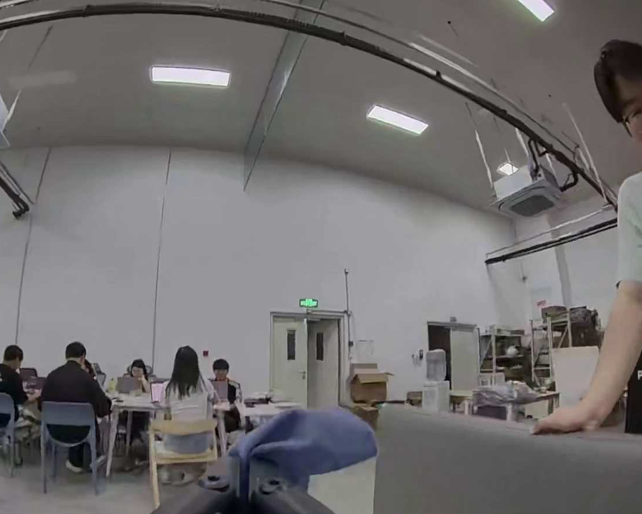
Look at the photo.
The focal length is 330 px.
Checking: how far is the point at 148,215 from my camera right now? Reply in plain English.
The distance from the camera to the point at 148,215 is 556.8 cm.
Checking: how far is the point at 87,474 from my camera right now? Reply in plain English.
The distance from the camera to the point at 87,474 is 207.3 cm.
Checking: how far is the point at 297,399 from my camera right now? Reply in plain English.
The distance from the camera to the point at 297,399 is 575.7 cm.
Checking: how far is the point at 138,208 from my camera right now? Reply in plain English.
The distance from the camera to the point at 138,208 is 552.3 cm.
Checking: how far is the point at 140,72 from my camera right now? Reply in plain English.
The distance from the camera to the point at 140,72 is 431.2 cm.
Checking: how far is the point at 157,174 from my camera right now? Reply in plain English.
The distance from the camera to the point at 157,174 is 590.0 cm.
